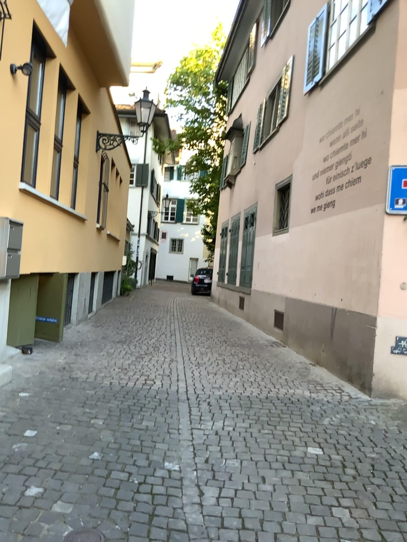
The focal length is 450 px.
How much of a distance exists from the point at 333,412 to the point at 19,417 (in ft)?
9.42

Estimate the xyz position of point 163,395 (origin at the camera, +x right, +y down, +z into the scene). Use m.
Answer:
(-0.40, 1.31, 4.52)

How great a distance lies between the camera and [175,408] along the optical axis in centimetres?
420

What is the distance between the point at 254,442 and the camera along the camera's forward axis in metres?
3.58

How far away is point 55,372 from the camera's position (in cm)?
497

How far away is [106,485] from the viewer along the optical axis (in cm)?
270

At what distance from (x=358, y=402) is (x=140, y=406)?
7.64 feet

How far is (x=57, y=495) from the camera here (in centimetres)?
249

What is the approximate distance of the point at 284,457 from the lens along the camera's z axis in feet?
10.9

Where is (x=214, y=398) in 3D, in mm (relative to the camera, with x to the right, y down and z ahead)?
(116, 1356, 4590)

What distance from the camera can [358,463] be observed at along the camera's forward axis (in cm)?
329

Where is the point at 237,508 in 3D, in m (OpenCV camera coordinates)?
(0.20, 1.42, 2.63)

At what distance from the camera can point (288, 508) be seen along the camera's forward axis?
2.66 meters

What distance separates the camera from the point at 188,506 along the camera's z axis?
8.51ft
